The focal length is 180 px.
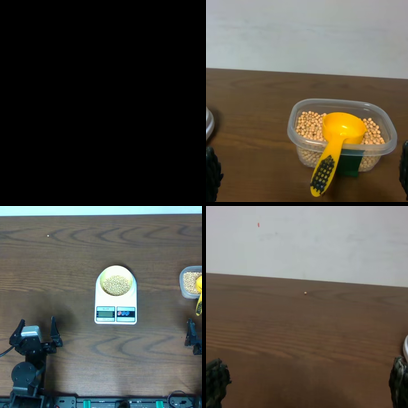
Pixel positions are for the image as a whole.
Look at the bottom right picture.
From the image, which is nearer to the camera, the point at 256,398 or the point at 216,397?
the point at 216,397

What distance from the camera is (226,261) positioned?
0.610 m

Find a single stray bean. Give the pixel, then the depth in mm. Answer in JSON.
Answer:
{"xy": [305, 293], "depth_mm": 529}

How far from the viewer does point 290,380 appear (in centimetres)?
27.9

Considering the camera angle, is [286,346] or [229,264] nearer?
[286,346]

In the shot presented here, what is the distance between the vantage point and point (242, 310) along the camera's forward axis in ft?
1.454

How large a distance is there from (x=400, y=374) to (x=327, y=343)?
0.867 ft

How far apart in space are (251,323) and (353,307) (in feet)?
0.844

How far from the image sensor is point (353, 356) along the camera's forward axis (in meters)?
0.327

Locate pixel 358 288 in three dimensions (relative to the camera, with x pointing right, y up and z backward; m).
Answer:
(0.162, 0.059, -0.573)

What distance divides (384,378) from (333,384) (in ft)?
0.278

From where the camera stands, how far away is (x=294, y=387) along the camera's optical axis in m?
0.270

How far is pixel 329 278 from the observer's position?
0.605 metres

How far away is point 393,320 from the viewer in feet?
1.399

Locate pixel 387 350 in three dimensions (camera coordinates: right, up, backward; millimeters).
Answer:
(153, -82, -341)

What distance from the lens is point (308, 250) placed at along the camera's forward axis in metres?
0.564

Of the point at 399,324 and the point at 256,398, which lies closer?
the point at 256,398

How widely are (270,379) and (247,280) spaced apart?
39.1 cm
